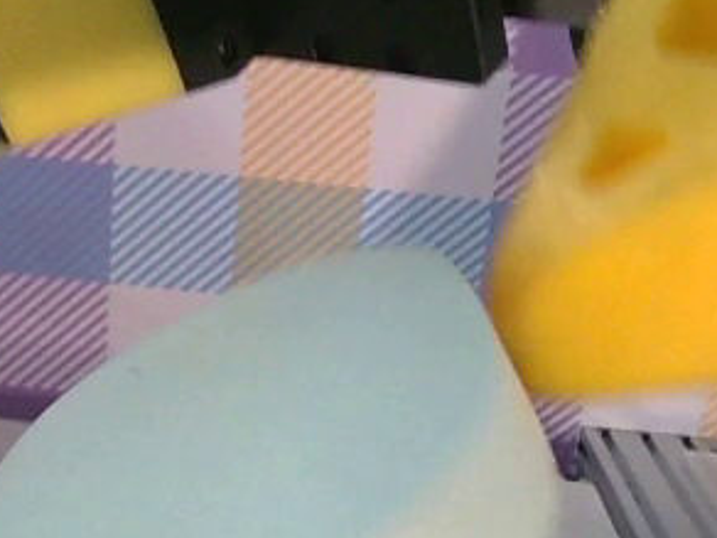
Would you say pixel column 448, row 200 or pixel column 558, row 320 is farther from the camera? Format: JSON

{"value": "pixel column 448, row 200"}

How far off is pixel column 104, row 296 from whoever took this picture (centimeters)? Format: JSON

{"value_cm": 69.1}

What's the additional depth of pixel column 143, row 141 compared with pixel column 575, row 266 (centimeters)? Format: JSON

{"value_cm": 58.8}

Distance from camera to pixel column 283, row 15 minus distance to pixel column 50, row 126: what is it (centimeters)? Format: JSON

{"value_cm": 2.8}

